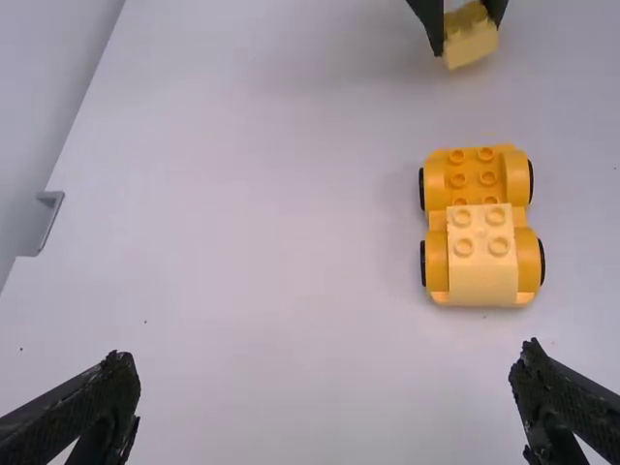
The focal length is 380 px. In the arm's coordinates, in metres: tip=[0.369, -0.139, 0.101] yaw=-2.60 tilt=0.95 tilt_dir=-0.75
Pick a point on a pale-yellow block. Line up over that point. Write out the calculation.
Pale-yellow block: pixel (482, 265)
Where the gripper would land: (408, 393)
Gap right in the picture ~ 0.047 m
Gap up in the picture ~ 0.056 m
Picture right, in the arm's axes = (cos(yaw), sin(yaw)) = (cos(-2.60), sin(-2.60)) = (-0.857, -0.516)
Picture up, in the arm's axes = (-sin(yaw), cos(yaw)) = (0.516, -0.857)
Move = gap right * picture right + gap up * picture up = 0.047 * (-0.857, -0.516) + 0.056 * (0.516, -0.857) = (-0.011, -0.072) m
Target = tip + move = (0.369, -0.139) + (-0.011, -0.072) = (0.358, -0.211) m
Distance to move = sqrt((-0.011)**2 + (-0.072)**2) = 0.073 m
Lined up before the move (within 0.02 m)? 0.073 >= 0.02, so no
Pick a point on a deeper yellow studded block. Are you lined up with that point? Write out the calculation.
Deeper yellow studded block: pixel (470, 29)
Where the gripper would land: (408, 393)
Gap right in the picture ~ 0.069 m
Gap up in the picture ~ 0.214 m
Picture right, in the arm's axes = (cos(yaw), sin(yaw)) = (cos(-2.60), sin(-2.60)) = (-0.857, -0.516)
Picture up, in the arm's axes = (-sin(yaw), cos(yaw)) = (0.516, -0.857)
Move = gap right * picture right + gap up * picture up = 0.069 * (-0.857, -0.516) + 0.214 * (0.516, -0.857) = (0.051, -0.219) m
Target = tip + move = (0.369, -0.139) + (0.051, -0.219) = (0.420, -0.358) m
Distance to move = sqrt(0.051**2 + (-0.219)**2) = 0.225 m
Lined up (within 0.02 m)? 0.225 >= 0.02, so no
